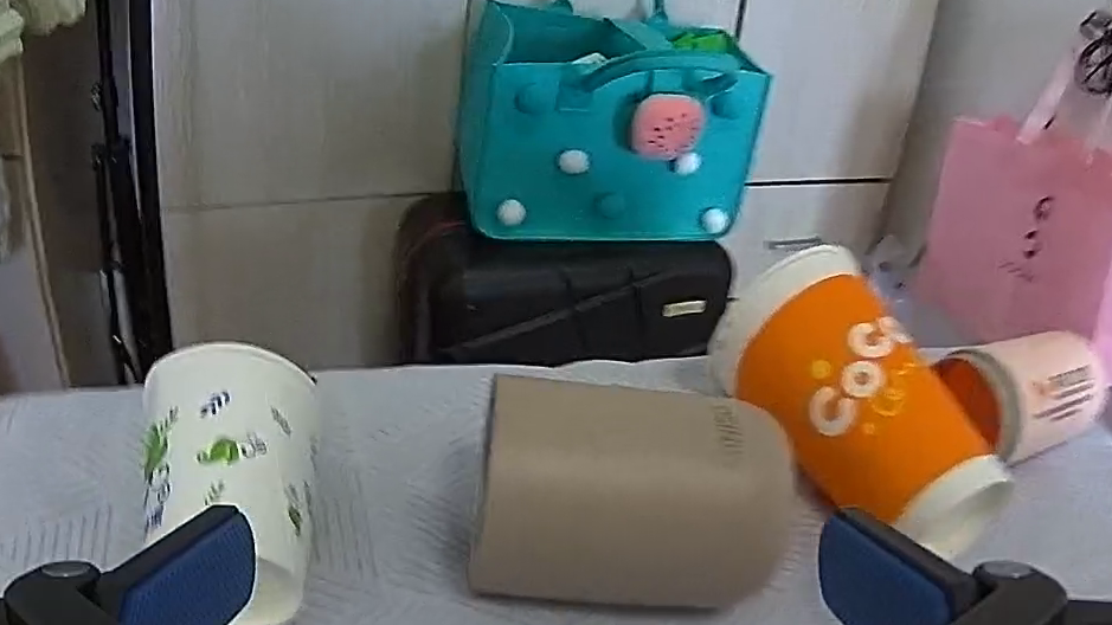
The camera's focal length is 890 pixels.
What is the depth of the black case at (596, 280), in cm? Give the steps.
Actual size ~ 37.2 cm
Edges: (396, 278), (733, 282)
Size in pixels = sqrt((733 - 396)**2 + (282 - 278)**2) = 337 px
Distance from the camera = focal length * actual size / size in pixels = 890 * 37.2 / 337 = 98.2 cm
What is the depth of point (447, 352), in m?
0.915
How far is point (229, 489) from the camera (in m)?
0.261
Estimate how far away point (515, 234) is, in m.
0.907
